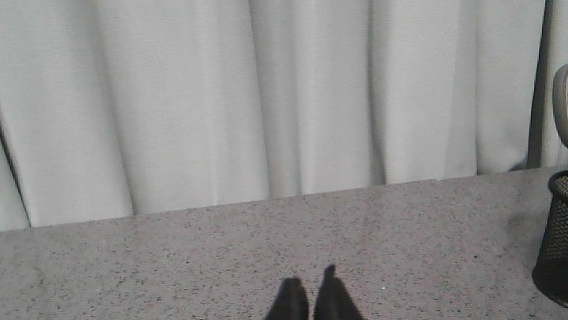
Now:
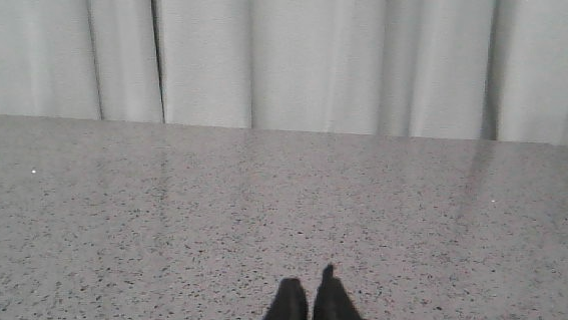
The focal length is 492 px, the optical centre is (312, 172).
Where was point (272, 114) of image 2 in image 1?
[155, 194]
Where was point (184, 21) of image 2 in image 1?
[32, 120]
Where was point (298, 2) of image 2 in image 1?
[161, 79]
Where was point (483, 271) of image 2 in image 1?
out of view
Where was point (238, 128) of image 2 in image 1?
[118, 218]
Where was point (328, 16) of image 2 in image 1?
[197, 90]
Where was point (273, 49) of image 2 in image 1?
[143, 129]
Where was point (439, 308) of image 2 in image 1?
out of view
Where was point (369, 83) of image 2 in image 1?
[252, 152]
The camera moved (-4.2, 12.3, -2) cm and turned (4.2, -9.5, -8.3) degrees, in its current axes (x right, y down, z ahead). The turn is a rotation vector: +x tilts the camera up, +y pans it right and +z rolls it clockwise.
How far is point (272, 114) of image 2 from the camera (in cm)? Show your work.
Same point in image 1: (155, 194)
Lens distortion: small
Corrected for the turn = (155, 194) rotated by (-4.2, 9.5, 8.3) degrees = (236, 212)
Shift in y = 212 - 114 = 98 px
Pixels from centre = 212 - 172 = 40 px
Depth = (focal length · move down - pixels from centre · move ahead) / shift = (492 · 12.3 - 40 · (-2)) / 98 = (6051.6 - (-80)) / 98 = 6131.6 / 98 = 62.6 cm
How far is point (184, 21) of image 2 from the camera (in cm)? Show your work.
Same point in image 1: (32, 120)
Lens distortion: small
Corrected for the turn = (32, 120) rotated by (-4.2, 9.5, 8.3) degrees = (140, 128)
Shift in y = 128 - 21 = 107 px
Pixels from centre = 128 - 172 = -44 px
Depth = (focal length · move down - pixels from centre · move ahead) / shift = (492 · 12.3 - (-44) · (-2)) / 107 = (6051.6 - 88) / 107 = 5963.6 / 107 = 55.7 cm
